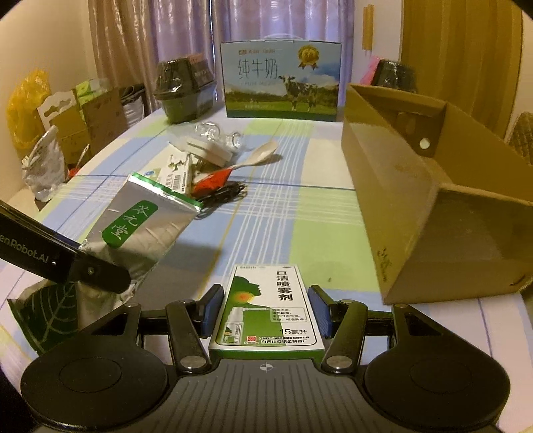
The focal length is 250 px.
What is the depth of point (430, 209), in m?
0.129
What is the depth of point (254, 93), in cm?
51.6
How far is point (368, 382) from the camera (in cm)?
4.7
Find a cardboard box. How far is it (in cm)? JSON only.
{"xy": [446, 211], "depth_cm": 12.6}
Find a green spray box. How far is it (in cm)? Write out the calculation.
Position in the image: (265, 319)
Edges: (219, 312), (313, 314)
Size in pixels = √((313 - 219)² + (314 - 312)²) = 94 px
True size ≈ 4.4 cm
Depth = focal length × true size / size in pixels = 250 × 4.4 / 94 = 11.7 cm
